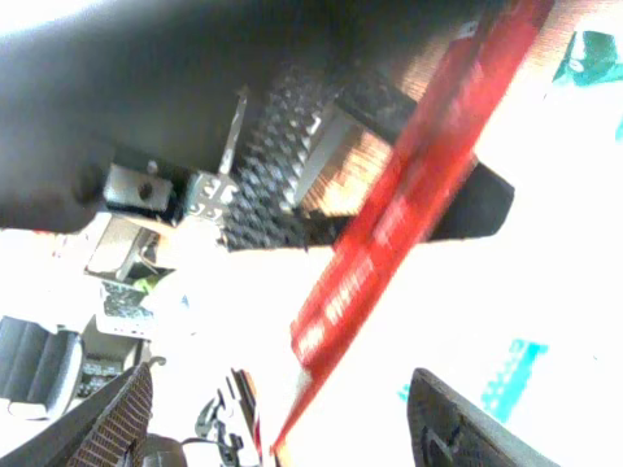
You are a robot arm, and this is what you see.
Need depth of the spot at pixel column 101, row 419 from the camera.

6.7 centimetres

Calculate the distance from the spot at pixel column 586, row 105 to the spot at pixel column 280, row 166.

26.0 centimetres

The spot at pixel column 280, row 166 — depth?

12.9 centimetres

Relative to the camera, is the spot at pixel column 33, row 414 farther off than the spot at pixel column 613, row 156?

yes

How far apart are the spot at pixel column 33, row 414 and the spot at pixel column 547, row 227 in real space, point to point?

305.8 centimetres

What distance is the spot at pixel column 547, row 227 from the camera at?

28.8 centimetres

